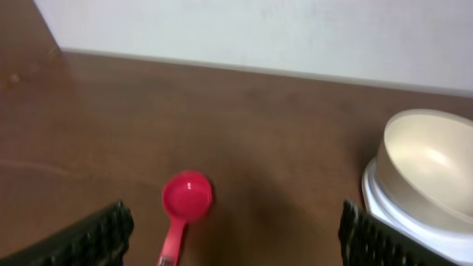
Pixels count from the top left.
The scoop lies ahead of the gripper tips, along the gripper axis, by 8 inches.
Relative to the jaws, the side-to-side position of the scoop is 3 inches left.
